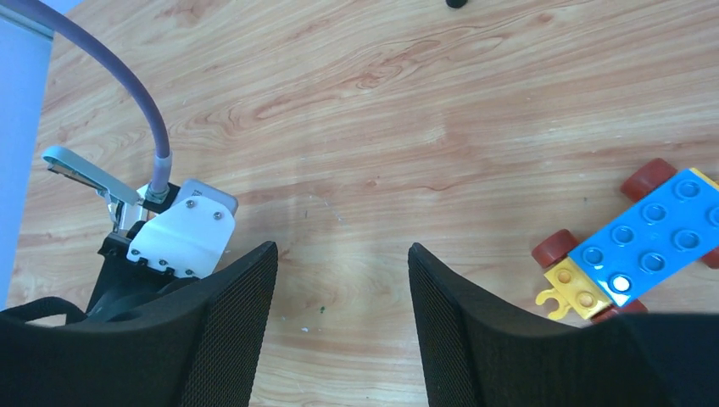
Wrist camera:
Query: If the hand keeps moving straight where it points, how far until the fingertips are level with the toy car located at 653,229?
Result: approximately 1.6 cm
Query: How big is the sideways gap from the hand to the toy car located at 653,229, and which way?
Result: 14.1 cm to the right
